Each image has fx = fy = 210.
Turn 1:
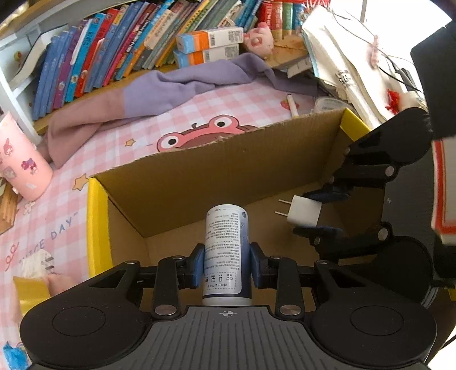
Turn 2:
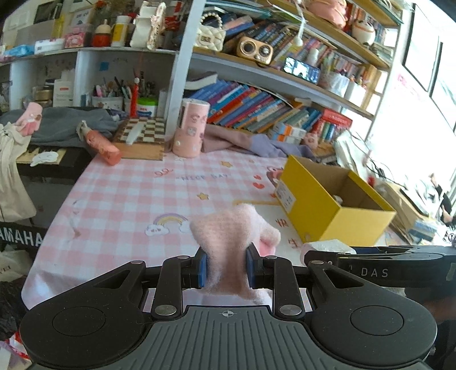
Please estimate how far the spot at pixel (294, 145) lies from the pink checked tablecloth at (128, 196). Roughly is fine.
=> Approximately 70 cm
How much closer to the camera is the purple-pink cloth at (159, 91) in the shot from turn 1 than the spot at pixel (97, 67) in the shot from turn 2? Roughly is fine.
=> 35 cm
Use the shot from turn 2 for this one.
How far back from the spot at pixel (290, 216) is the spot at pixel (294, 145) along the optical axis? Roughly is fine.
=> Approximately 38 cm
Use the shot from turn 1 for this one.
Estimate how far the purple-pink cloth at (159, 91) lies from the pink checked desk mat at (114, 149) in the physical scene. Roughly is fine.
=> Approximately 14 cm
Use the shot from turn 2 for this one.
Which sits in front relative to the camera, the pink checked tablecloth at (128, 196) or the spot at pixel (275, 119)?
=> The pink checked tablecloth at (128, 196)
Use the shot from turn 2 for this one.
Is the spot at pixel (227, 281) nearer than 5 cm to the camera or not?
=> No
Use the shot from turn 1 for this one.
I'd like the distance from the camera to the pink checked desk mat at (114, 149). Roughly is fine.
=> Approximately 33 cm
